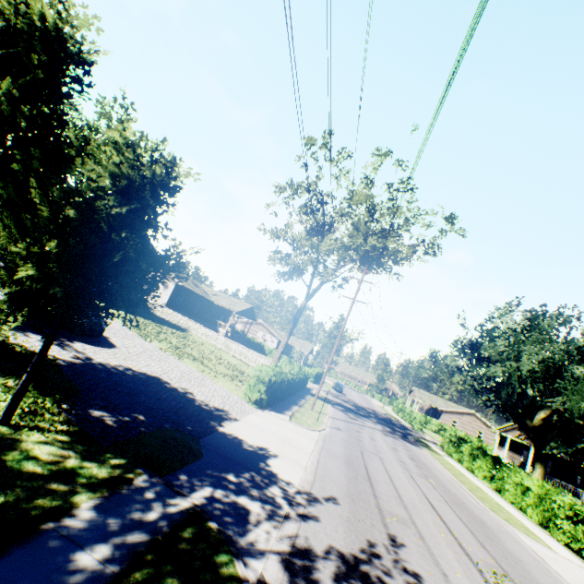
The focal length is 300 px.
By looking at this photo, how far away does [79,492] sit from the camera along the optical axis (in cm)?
485

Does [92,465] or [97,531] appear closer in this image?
[97,531]

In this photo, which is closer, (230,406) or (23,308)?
(23,308)

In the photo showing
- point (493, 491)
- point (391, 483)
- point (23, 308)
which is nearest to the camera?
point (23, 308)

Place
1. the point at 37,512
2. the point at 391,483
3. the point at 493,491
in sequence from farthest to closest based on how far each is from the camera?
the point at 493,491
the point at 391,483
the point at 37,512

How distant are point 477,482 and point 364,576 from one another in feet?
69.5

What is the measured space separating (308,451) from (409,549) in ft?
16.5

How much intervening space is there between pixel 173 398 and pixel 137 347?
18.1ft

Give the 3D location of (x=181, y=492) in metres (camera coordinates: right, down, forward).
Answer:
(-2.23, 4.03, 5.93)

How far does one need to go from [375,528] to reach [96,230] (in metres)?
10.1

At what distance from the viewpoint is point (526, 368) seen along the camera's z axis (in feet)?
62.0

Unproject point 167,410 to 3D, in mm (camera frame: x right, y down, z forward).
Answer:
(-4145, 3927, 9799)

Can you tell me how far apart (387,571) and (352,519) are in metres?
1.69

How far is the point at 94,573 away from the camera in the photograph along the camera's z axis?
366cm

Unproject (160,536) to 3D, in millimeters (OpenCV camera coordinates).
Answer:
(-2076, 3842, 4630)

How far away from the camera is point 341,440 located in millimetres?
16621

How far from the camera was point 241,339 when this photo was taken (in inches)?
2092

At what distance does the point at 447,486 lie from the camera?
1660 cm

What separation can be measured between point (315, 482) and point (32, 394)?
808cm

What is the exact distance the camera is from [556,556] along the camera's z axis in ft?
40.1

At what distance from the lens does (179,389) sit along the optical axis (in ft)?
40.3

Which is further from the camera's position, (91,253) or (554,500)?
(554,500)

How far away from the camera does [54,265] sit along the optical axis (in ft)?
17.9
